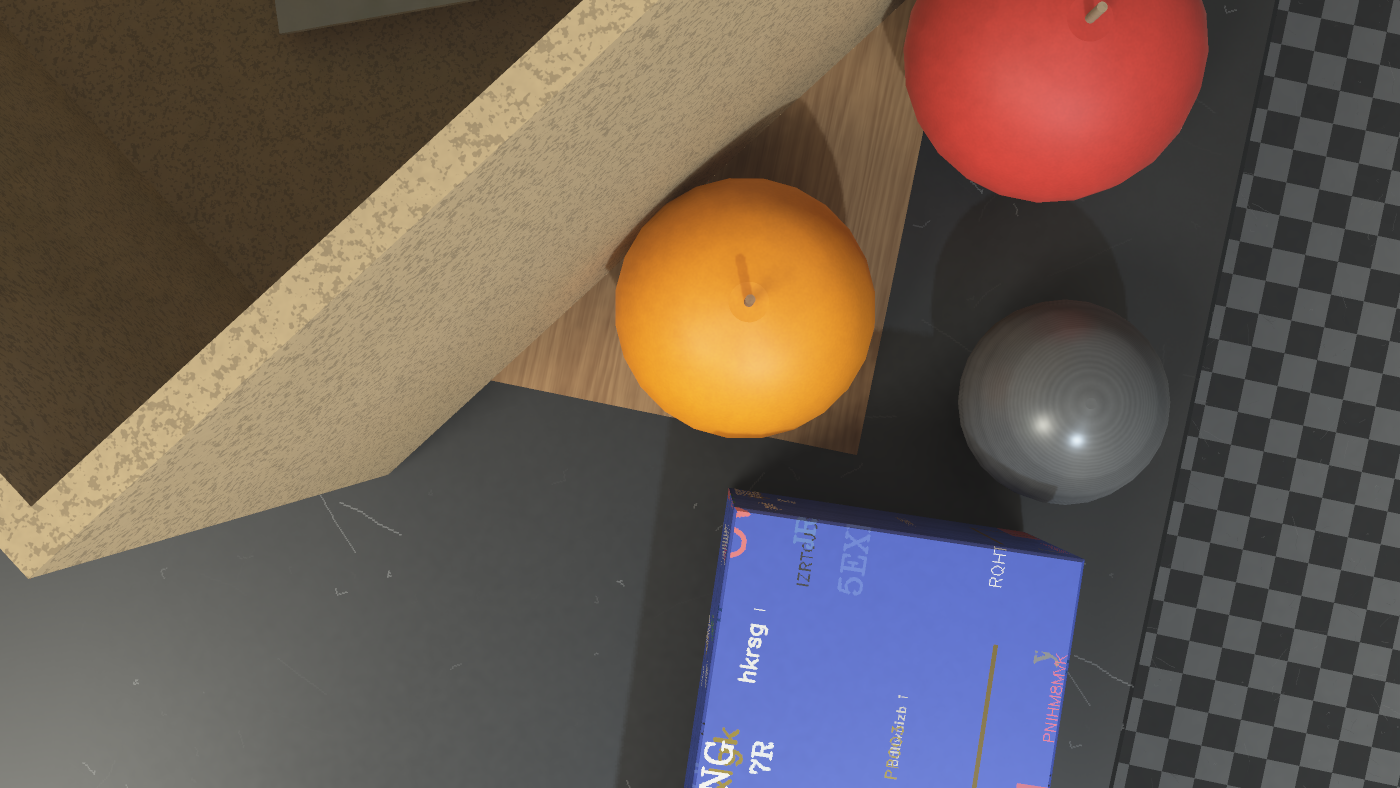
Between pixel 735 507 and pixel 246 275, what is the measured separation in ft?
0.550

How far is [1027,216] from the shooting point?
0.411 metres

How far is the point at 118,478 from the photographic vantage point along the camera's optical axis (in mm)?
190

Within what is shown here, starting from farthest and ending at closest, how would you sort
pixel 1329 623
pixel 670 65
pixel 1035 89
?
pixel 1329 623
pixel 1035 89
pixel 670 65

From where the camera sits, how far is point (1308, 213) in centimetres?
106.4

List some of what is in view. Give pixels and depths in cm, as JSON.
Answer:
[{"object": "ball", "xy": [1064, 402], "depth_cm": 35.5}]

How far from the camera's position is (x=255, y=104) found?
0.407m

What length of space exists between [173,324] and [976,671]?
210 mm

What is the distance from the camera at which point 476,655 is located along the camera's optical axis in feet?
1.352

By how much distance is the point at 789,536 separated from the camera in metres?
0.346

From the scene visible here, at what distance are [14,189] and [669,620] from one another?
0.212m

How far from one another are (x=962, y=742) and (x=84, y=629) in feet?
0.849

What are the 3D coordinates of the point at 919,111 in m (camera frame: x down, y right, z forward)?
(-0.076, 0.059, 0.372)

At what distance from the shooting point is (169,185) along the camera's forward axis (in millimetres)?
407

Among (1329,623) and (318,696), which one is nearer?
(318,696)

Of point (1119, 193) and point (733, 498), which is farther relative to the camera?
point (1119, 193)

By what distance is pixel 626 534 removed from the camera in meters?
0.412

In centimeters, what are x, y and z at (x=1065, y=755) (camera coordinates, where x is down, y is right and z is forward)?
(10.8, 10.9, 41.2)
